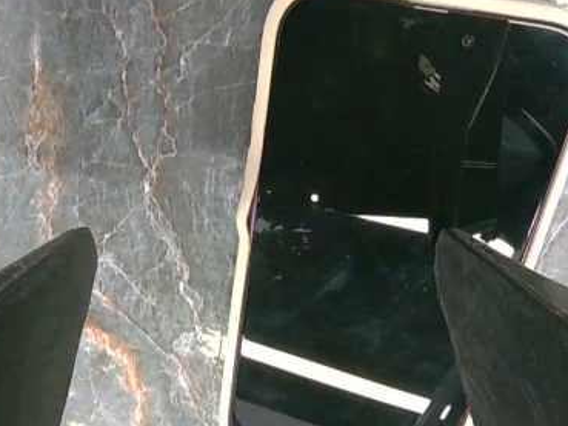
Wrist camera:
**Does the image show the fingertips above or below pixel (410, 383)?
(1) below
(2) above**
(2) above

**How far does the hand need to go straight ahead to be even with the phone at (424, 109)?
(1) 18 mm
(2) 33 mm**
(1) 18 mm

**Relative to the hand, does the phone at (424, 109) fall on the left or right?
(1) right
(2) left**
(1) right

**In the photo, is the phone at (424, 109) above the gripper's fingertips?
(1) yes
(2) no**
(1) yes

